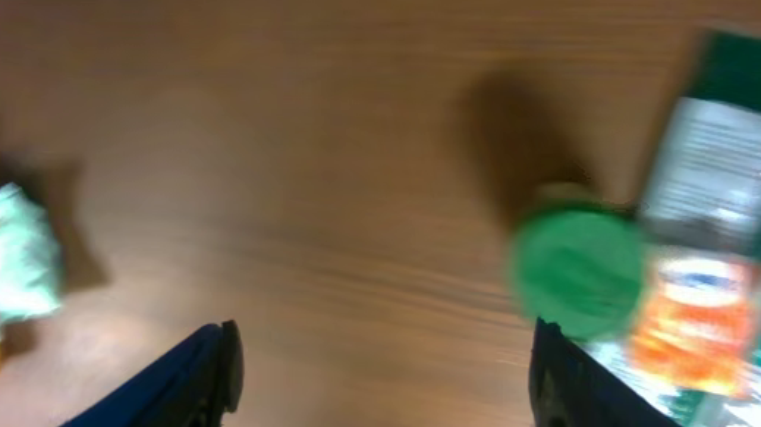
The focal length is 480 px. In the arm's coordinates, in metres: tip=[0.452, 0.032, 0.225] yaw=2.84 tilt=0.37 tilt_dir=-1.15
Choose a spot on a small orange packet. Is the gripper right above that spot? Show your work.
Small orange packet: pixel (691, 336)
Spot straight below the gripper: (461, 180)
Offset right in the picture ≈ 0.135 m
Offset up in the picture ≈ -0.078 m
Picture right, in the arm's axes = (cos(yaw), sin(yaw)) = (cos(2.84), sin(2.84)) = (-0.955, 0.297)
Picture up, in the arm's axes = (-sin(yaw), cos(yaw)) = (-0.297, -0.955)
Move = offset right × picture right + offset up × picture up = 0.135 × (-0.955, 0.297) + (-0.078) × (-0.297, -0.955) = (-0.106, 0.115) m
Goal = tip + move = (0.452, 0.032) + (-0.106, 0.115) = (0.346, 0.147) m
Length of the move = √((-0.106)² + 0.115²) = 0.156 m
Lined up (within 0.02 m)? 0.156 ≥ 0.02, so no
